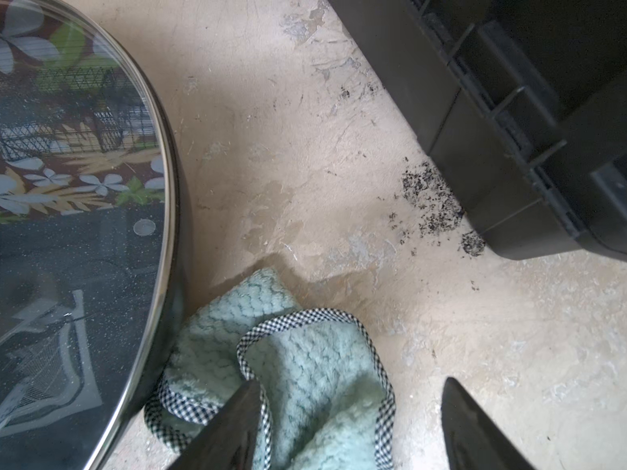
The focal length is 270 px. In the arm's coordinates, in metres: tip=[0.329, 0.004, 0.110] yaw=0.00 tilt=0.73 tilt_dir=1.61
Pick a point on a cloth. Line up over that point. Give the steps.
Cloth: at (307, 352)
Spot straight below the gripper: (353, 364)
Error right in the picture ~ -0.029 m
Error up in the picture ~ 0.005 m
Picture right, in the arm's axes = (cos(yaw), sin(yaw)) = (cos(0.00), sin(0.00)) = (1.000, 0.000)
Picture up, in the arm's axes = (-sin(yaw), cos(yaw)) = (0.000, 1.000)
Move = error right * picture right + error up * picture up = -0.029 * (1.000, 0.000) + 0.005 * (0.000, 1.000) = (-0.029, 0.005) m
New position = tip + move = (0.329, 0.004) + (-0.029, 0.005) = (0.300, 0.009) m
Distance to move = sqrt((-0.029)**2 + 0.005**2) = 0.029 m
Lined up already (within 0.02 m)? 0.029 >= 0.02, so no
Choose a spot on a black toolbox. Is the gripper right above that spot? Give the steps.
Black toolbox: at (568, 104)
Spot straight below the gripper: (353, 364)
Error right in the picture ~ 0.080 m
Error up in the picture ~ 0.095 m
Picture right, in the arm's axes = (cos(yaw), sin(yaw)) = (cos(0.00), sin(0.00)) = (1.000, 0.000)
Picture up, in the arm's axes = (-sin(yaw), cos(yaw)) = (0.000, 1.000)
Move = error right * picture right + error up * picture up = 0.080 * (1.000, 0.000) + 0.095 * (0.000, 1.000) = (0.080, 0.095) m
New position = tip + move = (0.329, 0.004) + (0.080, 0.095) = (0.409, 0.099) m
Distance to move = sqrt(0.080**2 + 0.095**2) = 0.124 m
Lined up (within 0.02 m)? 0.124 >= 0.02, so no
